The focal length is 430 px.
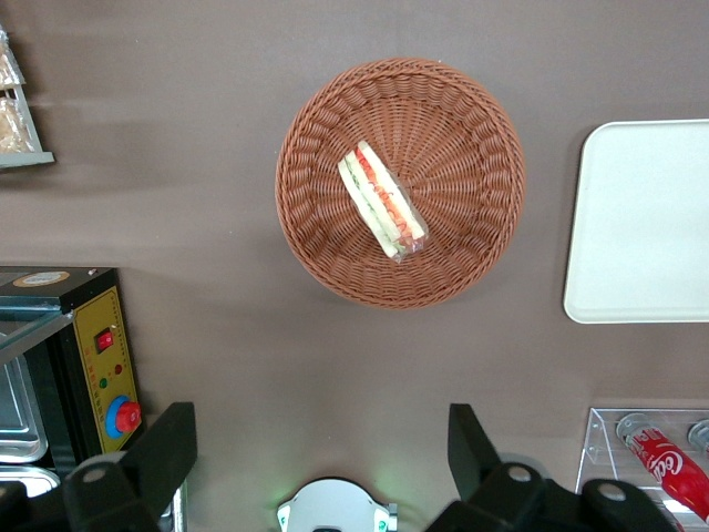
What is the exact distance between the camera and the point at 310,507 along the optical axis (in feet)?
2.154

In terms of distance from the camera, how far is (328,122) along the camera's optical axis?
51.3cm

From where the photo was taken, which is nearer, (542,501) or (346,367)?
(542,501)

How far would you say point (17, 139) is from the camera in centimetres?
53.4

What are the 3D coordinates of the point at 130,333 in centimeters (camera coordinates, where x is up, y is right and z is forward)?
(-9.2, -34.3, 64.4)

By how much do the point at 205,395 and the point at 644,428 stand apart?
66.3cm

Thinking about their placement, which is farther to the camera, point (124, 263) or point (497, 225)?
point (124, 263)

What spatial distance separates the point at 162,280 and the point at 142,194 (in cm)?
12.4

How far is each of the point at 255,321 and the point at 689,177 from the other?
0.605 metres

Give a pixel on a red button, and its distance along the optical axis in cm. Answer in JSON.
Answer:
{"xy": [117, 369], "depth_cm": 60.8}

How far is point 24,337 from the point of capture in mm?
446

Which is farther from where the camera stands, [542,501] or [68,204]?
[68,204]

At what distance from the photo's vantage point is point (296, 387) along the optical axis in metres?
0.661

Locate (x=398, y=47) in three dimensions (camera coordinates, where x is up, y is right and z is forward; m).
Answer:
(0.267, 0.048, 0.508)

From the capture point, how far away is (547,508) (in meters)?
0.098

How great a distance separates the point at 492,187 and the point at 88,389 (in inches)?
22.51

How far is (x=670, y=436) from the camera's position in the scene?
2.134 feet

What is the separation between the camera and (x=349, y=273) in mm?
566
